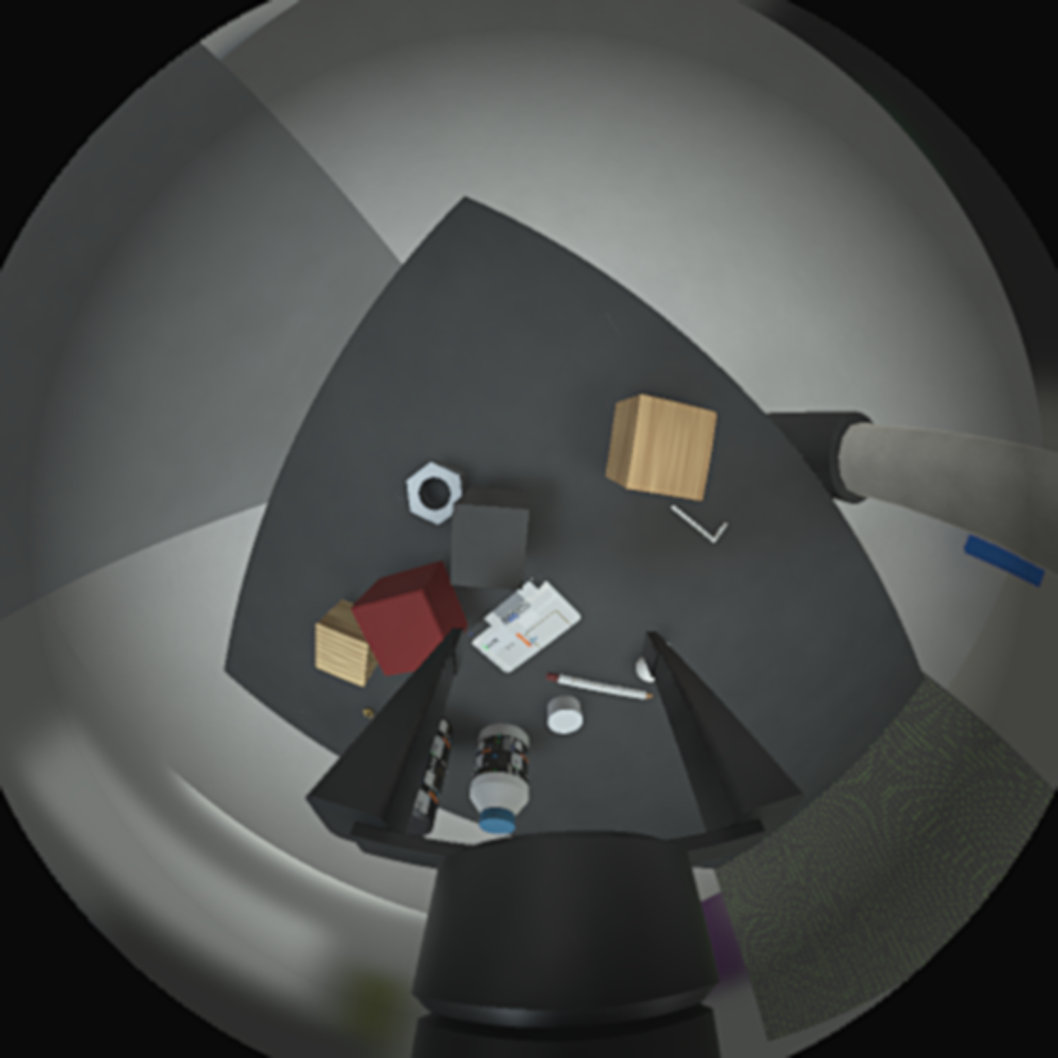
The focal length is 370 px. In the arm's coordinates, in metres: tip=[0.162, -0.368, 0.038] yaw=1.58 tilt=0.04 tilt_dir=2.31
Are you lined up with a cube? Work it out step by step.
Cube: pixel (409, 616)
Going straight down, the gripper lands at: (546, 571)
Offset right in the picture ≈ -0.094 m
Offset up in the picture ≈ -0.012 m
Picture right, in the arm's axes = (cos(yaw), sin(yaw)) = (cos(1.58), sin(1.58)) = (-0.009, 1.000)
Picture up, in the arm's axes = (-sin(yaw), cos(yaw)) = (-1.000, -0.009)
Move = offset right × picture right + offset up × picture up = -0.094 × (-0.009, 1.000) + (-0.012) × (-1.000, -0.009) = (0.013, -0.094) m
Goal = tip + move = (0.162, -0.368) + (0.013, -0.094) = (0.175, -0.462) m
Length of the move = √(0.013² + (-0.094)²) = 0.095 m
Lined up (within 0.02 m)? 0.095 ≥ 0.02, so no
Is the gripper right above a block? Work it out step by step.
Block: pixel (490, 539)
Going straight down, the gripper lands at: (546, 571)
Offset right in the picture ≈ -0.037 m
Offset up in the picture ≈ 0.046 m
Picture right, in the arm's axes = (cos(yaw), sin(yaw)) = (cos(1.58), sin(1.58)) = (-0.009, 1.000)
Picture up, in the arm's axes = (-sin(yaw), cos(yaw)) = (-1.000, -0.009)
Move = offset right × picture right + offset up × picture up = -0.037 × (-0.009, 1.000) + 0.046 × (-1.000, -0.009) = (-0.046, -0.037) m
Goal = tip + move = (0.162, -0.368) + (-0.046, -0.037) = (0.116, -0.405) m
Length of the move = √((-0.046)² + (-0.037)²) = 0.059 m
Lined up (within 0.02 m)? 0.059 ≥ 0.02, so no
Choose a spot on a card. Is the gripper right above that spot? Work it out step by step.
Card: pixel (524, 624)
Going straight down, the gripper lands at: (546, 571)
Offset right in the picture ≈ -0.017 m
Offset up in the picture ≈ -0.048 m
Picture right, in the arm's axes = (cos(yaw), sin(yaw)) = (cos(1.58), sin(1.58)) = (-0.009, 1.000)
Picture up, in the arm's axes = (-sin(yaw), cos(yaw)) = (-1.000, -0.009)
Move = offset right × picture right + offset up × picture up = -0.017 × (-0.009, 1.000) + (-0.048) × (-1.000, -0.009) = (0.048, -0.017) m
Goal = tip + move = (0.162, -0.368) + (0.048, -0.017) = (0.210, -0.385) m
Length of the move = √(0.048² + (-0.017)²) = 0.051 m
Lined up (within 0.02 m)? 0.051 ≥ 0.02, so no
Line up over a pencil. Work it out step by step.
Pencil: pixel (597, 686)
Going straight down, the gripper lands at: (546, 571)
Offset right in the picture ≈ 0.051 m
Offset up in the picture ≈ -0.111 m
Picture right, in the arm's axes = (cos(yaw), sin(yaw)) = (cos(1.58), sin(1.58)) = (-0.009, 1.000)
Picture up, in the arm's axes = (-sin(yaw), cos(yaw)) = (-1.000, -0.009)
Move = offset right × picture right + offset up × picture up = 0.051 × (-0.009, 1.000) + (-0.111) × (-1.000, -0.009) = (0.111, 0.052) m
Goal = tip + move = (0.162, -0.368) + (0.111, 0.052) = (0.273, -0.316) m
Length of the move = √(0.111² + 0.052²) = 0.123 m
Lined up before moving (within 0.02 m)? 0.123 ≥ 0.02, so no
